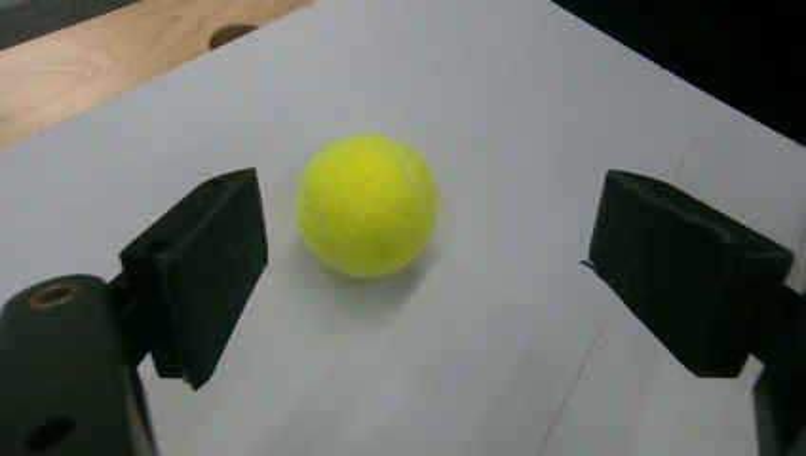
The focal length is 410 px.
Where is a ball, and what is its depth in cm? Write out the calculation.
Position in the image: (367, 204)
Opposite edges: (300, 182), (432, 230)
Apparent size = sqrt((432 - 300)**2 + (230 - 182)**2) = 140 px
Real size ~ 6.2 cm
Depth = focal length * real size / apparent size = 410 * 6.2 / 140 = 18.2 cm
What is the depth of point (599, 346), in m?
0.221
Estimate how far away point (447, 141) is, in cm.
27.8
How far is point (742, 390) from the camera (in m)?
0.223
